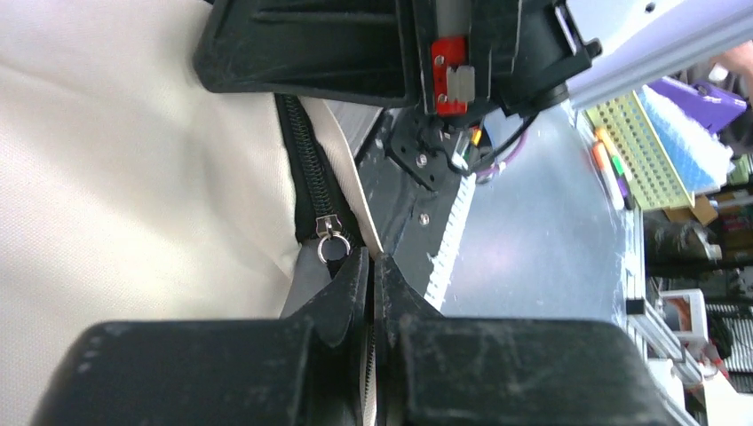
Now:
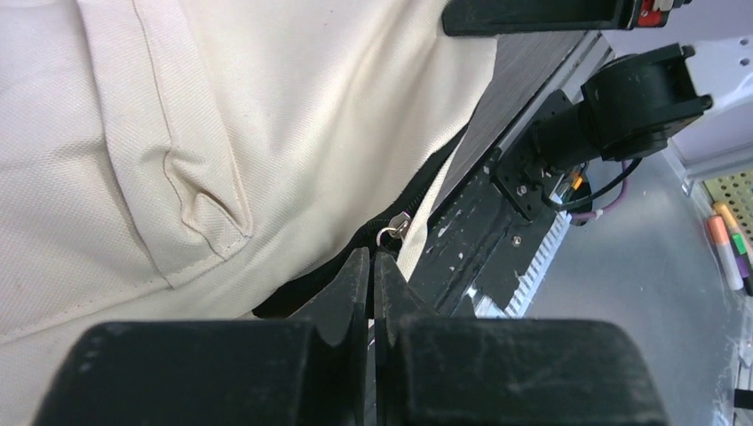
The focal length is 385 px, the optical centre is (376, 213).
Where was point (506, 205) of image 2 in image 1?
[407, 180]
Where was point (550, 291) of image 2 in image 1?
[465, 262]
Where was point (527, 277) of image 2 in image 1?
[441, 255]
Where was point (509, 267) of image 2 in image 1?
[420, 251]
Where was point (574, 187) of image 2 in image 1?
[475, 142]
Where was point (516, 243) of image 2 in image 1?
[424, 222]
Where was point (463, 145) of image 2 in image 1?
[345, 118]
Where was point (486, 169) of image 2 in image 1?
[378, 143]
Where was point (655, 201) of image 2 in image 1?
[548, 139]
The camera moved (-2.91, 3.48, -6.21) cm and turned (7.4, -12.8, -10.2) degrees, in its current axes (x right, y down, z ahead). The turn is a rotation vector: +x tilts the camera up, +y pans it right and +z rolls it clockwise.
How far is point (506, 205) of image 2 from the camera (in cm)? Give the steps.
In image 1: (407, 180)
Lens distortion: small
Corrected for the turn = (407, 180) rotated by (-7.4, 12.8, 10.2) degrees = (497, 244)
Disparity in y = 244 − 205 = 39 px
Pixels from centre = 244 − 213 = 31 px
Depth = (focal length × move down − pixels from centre × move ahead) / disparity = (385 × 3.48 − 31 × (-6.21)) / 39 = (1339.8 − (-192.51)) / 39 = 1532.31 / 39 = 39.3 cm
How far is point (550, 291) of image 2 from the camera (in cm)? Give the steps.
In image 1: (465, 262)
Lens distortion: small
Corrected for the turn = (465, 262) rotated by (-7.4, 12.8, 10.2) degrees = (550, 345)
Disparity in y = 345 − 291 = 54 px
Pixels from centre = 345 − 213 = 132 px
Depth = (focal length × move down − pixels from centre × move ahead) / disparity = (385 × 3.48 − 132 × (-6.21)) / 54 = (1339.8 − (-819.72)) / 54 = 2159.52 / 54 = 40.0 cm
